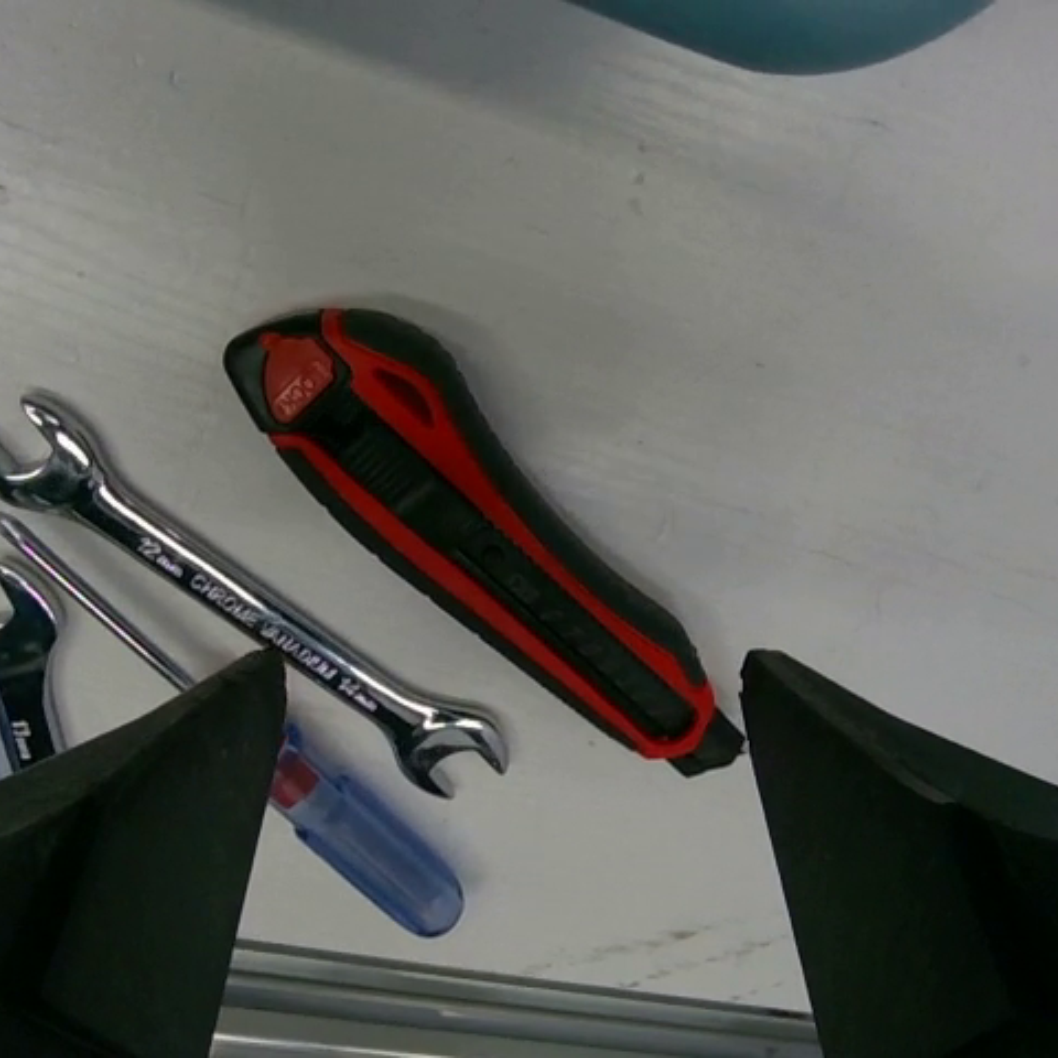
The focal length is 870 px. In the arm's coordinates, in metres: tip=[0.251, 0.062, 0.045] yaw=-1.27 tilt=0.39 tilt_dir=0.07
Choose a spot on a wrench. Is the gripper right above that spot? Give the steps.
Wrench: at (234, 596)
Spot straight below the gripper: (490, 553)
Offset right in the picture ≈ -0.059 m
Offset up in the picture ≈ -0.016 m
Picture right, in the arm's axes = (cos(yaw), sin(yaw)) = (cos(-1.27), sin(-1.27)) = (0.296, -0.955)
Picture up, in the arm's axes = (-sin(yaw), cos(yaw)) = (0.955, 0.296)
Move = offset right · picture right + offset up · picture up = -0.059 · (0.296, -0.955) + (-0.016) · (0.955, 0.296) = (-0.033, 0.052) m
Goal = tip + move = (0.251, 0.062) + (-0.033, 0.052) = (0.218, 0.114) m
Length of the move = √((-0.033)² + 0.052²) = 0.062 m
Lined up (within 0.02 m)? 0.062 ≥ 0.02, so no
